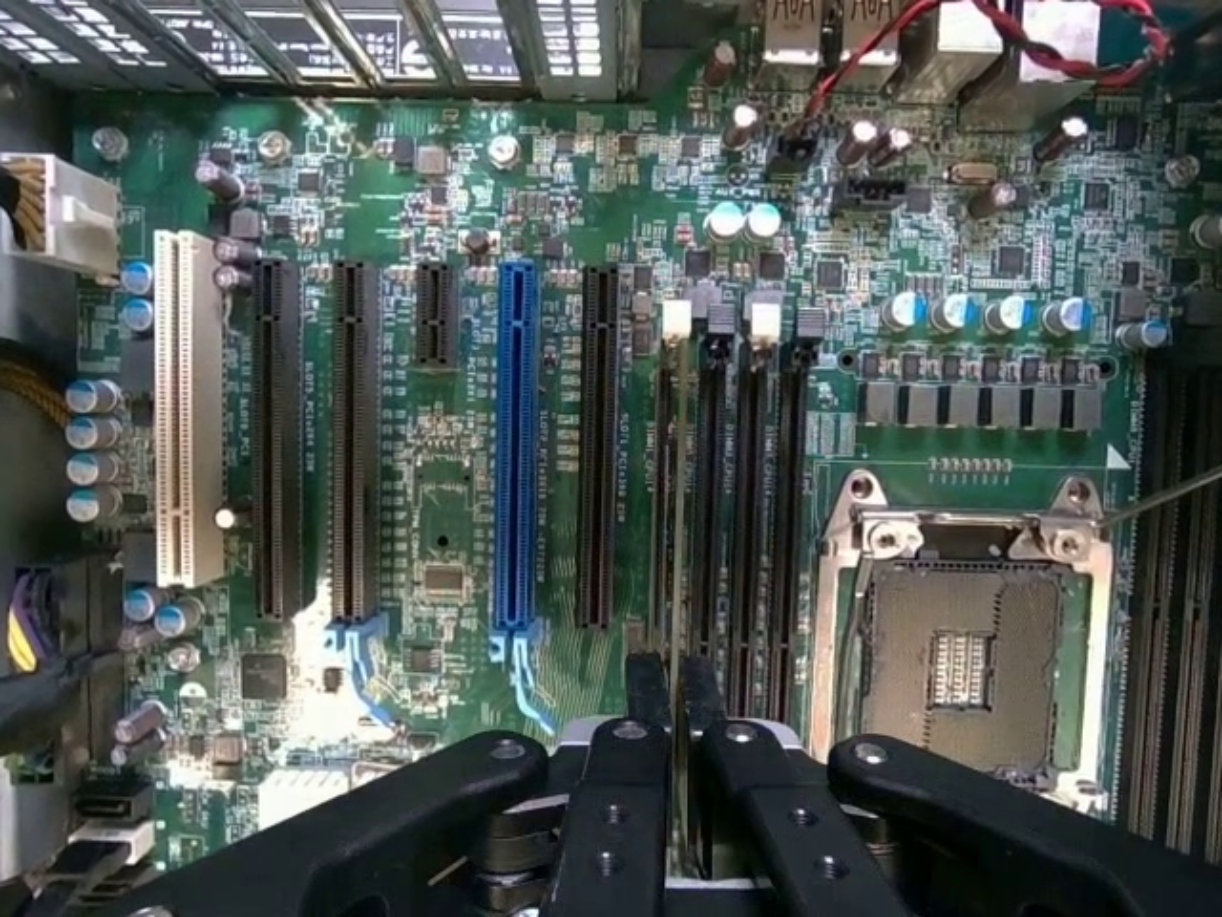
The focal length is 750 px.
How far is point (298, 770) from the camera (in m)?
0.197
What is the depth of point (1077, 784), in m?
0.197
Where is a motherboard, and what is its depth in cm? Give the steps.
Pixel: (516, 396)
Edge pixels: (115, 467), (1138, 412)
Size in pixels = √((1138 - 115)² + (467 - 412)²) = 1024 px
True size ≈ 26.7 cm
Distance from the camera = focal length × true size / size in pixels = 750 × 26.7 / 1024 = 19.6 cm
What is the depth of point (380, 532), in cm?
19.7
